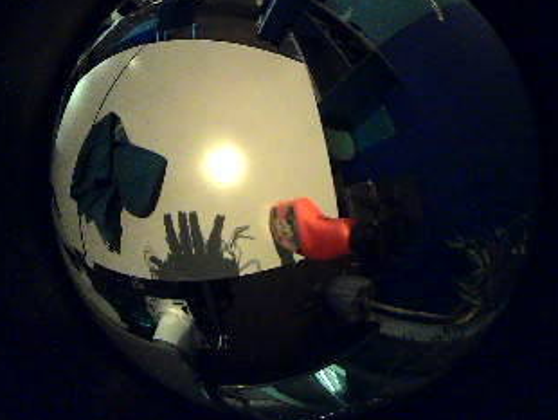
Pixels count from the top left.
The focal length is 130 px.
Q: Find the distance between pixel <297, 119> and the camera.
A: 39.3 centimetres.
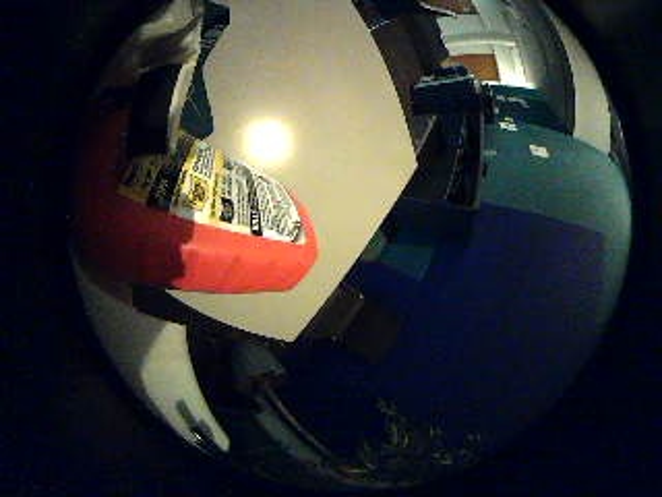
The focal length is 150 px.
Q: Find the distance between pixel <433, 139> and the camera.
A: 174.7 centimetres.
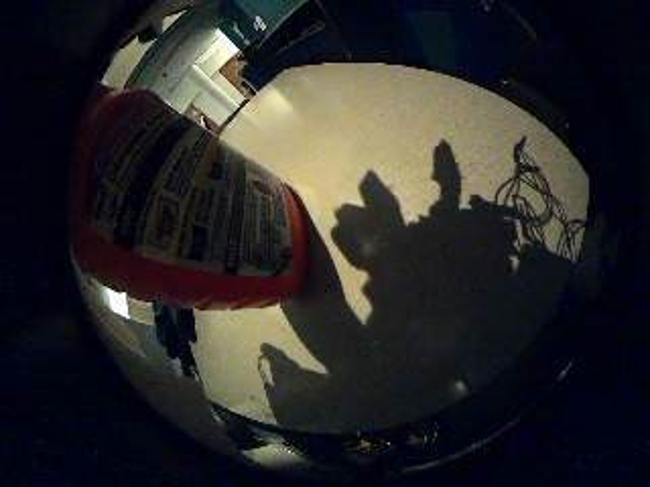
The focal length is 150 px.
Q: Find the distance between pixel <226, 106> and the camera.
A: 392.6 centimetres.
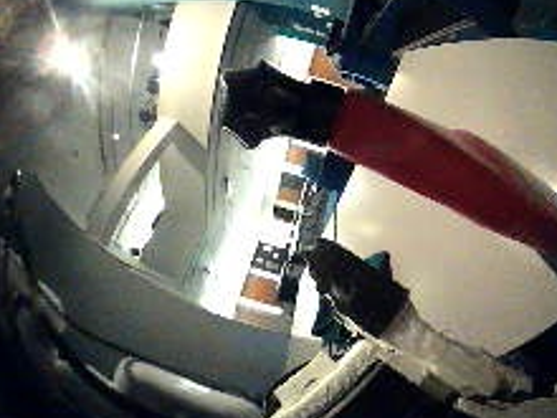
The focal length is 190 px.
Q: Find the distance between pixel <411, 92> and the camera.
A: 40.5 centimetres.
